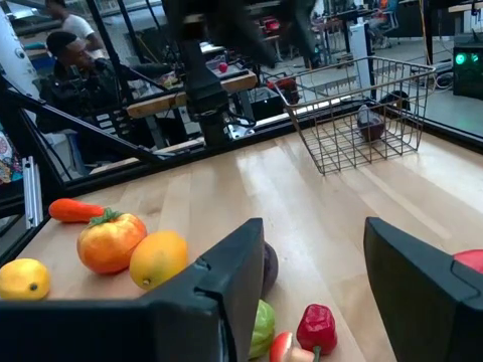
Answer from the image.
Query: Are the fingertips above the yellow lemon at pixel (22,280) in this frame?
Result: yes
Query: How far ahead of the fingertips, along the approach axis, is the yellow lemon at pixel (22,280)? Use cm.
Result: 21.6 cm
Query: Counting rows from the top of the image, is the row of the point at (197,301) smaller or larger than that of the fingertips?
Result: larger
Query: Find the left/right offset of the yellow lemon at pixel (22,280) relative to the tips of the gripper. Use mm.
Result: 314 mm to the left
